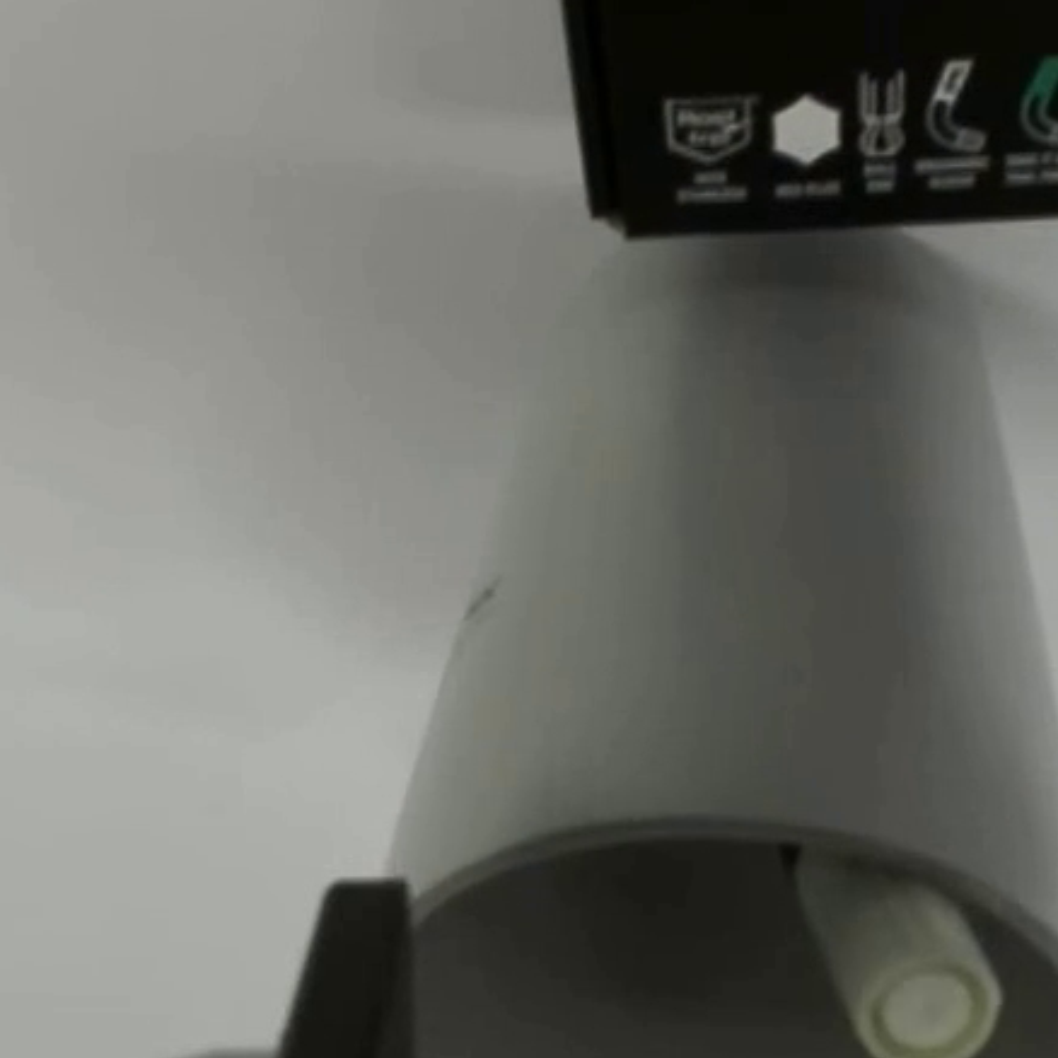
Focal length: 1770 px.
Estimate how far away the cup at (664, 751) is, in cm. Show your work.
Actual size ≈ 7.4 cm
Opposite edges: (411, 780), (1057, 707)
Apparent size = sqrt((1057 - 411)^2 + (780 - 707)^2) = 650 px
Depth = focal length * actual size / apparent size = 1770 * 7.4 / 650 = 20.2 cm
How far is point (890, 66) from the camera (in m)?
0.209
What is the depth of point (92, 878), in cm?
39.8
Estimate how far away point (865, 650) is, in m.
0.190
